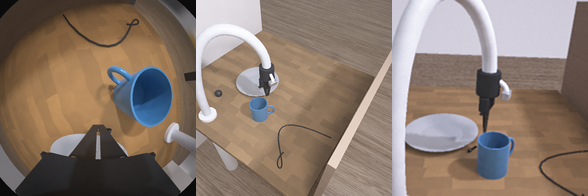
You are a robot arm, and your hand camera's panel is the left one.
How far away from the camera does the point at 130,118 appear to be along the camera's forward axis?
0.647 ft

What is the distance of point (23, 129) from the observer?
19.2 centimetres

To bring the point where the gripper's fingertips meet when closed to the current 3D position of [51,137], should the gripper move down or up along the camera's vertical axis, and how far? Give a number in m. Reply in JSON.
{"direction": "down", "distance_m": 0.076}

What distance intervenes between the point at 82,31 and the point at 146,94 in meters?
0.264

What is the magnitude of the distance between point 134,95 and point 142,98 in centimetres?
2.9

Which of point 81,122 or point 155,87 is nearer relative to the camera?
point 155,87

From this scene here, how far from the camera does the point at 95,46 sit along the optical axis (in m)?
0.182

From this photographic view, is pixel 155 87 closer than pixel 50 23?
Yes

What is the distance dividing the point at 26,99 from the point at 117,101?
0.280 metres

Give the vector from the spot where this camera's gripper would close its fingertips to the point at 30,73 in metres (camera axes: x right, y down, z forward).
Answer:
(-0.221, -0.130, 0.044)

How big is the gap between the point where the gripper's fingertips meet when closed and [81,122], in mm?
73

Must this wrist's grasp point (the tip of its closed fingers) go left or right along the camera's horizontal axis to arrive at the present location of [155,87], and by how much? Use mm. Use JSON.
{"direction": "right", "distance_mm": 123}

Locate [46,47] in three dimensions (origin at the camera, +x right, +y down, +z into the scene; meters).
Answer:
(-0.164, -0.161, 0.177)

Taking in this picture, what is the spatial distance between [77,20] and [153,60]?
29.2 cm

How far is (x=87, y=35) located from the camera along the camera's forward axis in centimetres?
17.8

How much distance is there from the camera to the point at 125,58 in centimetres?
18.6

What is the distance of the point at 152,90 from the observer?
5.87 inches

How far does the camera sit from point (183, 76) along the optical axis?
87.6 centimetres

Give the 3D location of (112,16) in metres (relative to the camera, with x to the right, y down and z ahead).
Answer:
(0.052, -0.300, 0.173)

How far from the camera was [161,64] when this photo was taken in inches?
7.45

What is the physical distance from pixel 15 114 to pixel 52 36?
329 millimetres

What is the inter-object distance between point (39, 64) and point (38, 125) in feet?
0.637

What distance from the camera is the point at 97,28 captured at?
0.177 meters

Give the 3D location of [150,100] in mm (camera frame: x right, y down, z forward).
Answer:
(125, 6, 159)

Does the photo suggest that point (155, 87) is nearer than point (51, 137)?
Yes
